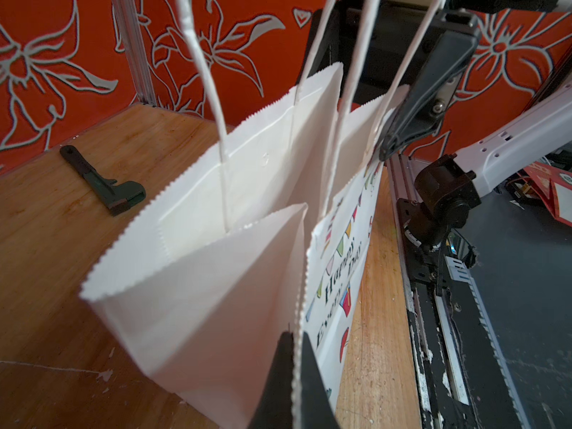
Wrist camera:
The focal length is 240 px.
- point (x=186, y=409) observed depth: 9.9 inches
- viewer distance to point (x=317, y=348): 4.4 inches
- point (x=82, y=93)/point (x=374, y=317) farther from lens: point (x=82, y=93)
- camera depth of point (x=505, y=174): 13.2 inches
